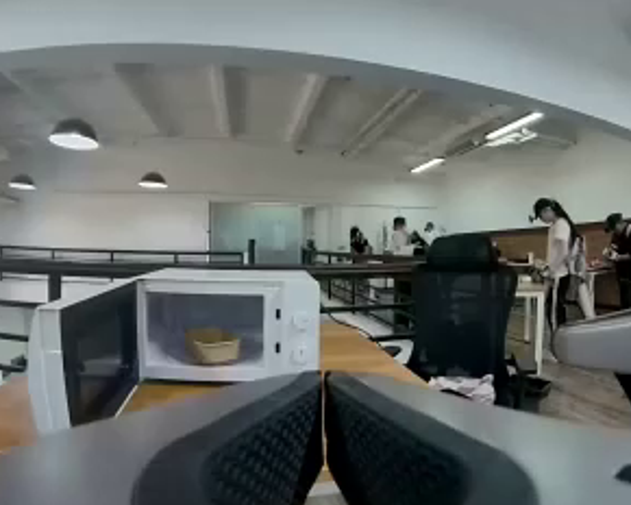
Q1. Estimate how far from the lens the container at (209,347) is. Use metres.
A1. 0.73 m.

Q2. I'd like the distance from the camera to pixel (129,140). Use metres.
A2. 4.41 m.

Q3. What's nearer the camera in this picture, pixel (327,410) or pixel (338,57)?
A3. Pixel (327,410).

